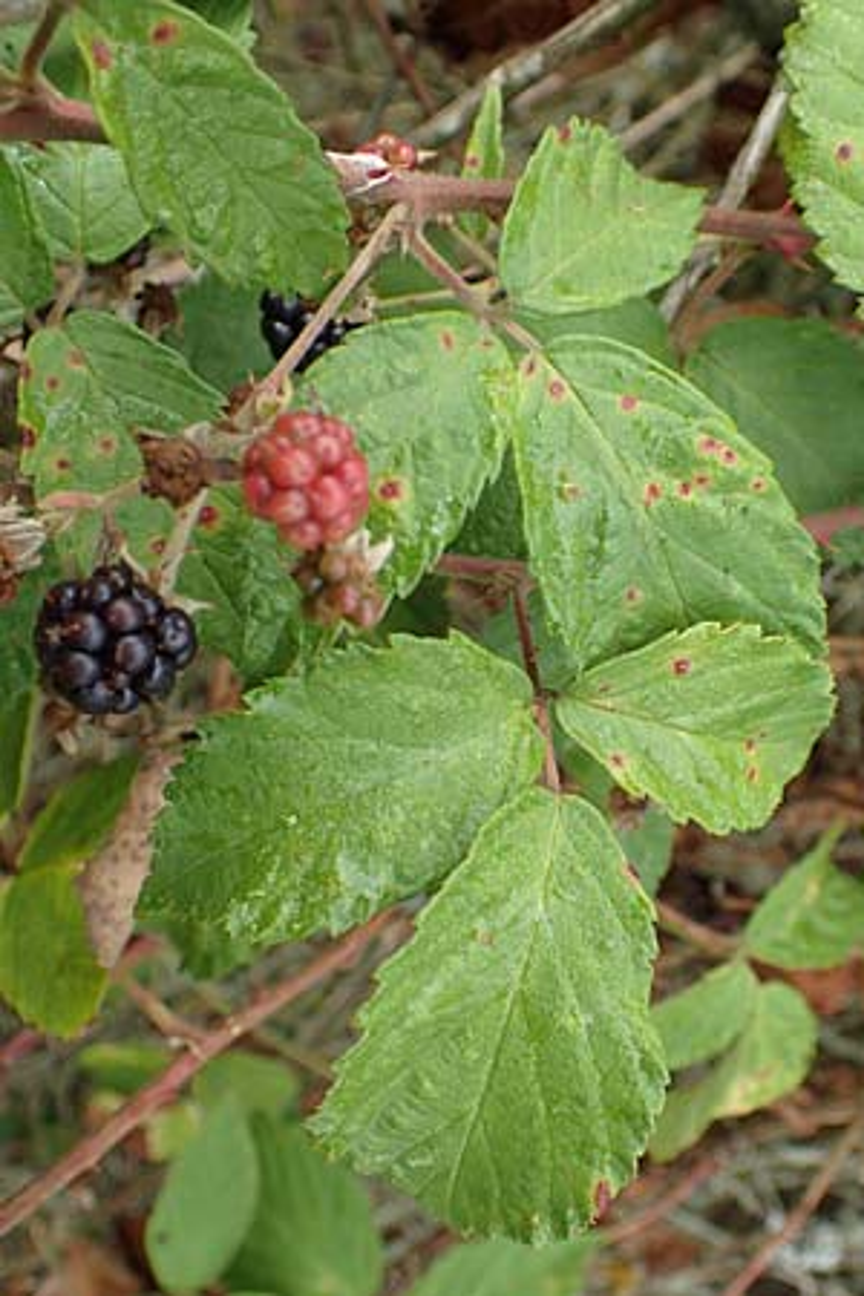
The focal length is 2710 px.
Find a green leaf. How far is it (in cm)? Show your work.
Location: (511, 1032)
Opposite edges: (459, 1228), (580, 802)
Span in the image = sqrt((580 - 459)^2 + (1228 - 802)^2) = 443 px
True span: about 5.1 cm
Distance from the camera = focal length * true span / span in the image = 2710 * 5.1 / 443 = 31.2 cm
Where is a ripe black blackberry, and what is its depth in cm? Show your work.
Location: (110, 640)
Opposite edges: (36, 632), (194, 655)
Span in the image = sqrt((194 - 36)^2 + (655 - 632)^2) = 160 px
True span: about 1.7 cm
Distance from the camera = focal length * true span / span in the image = 2710 * 1.7 / 160 = 28.8 cm
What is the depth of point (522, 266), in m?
0.315
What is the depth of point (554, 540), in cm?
31.1
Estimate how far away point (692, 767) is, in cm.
32.3
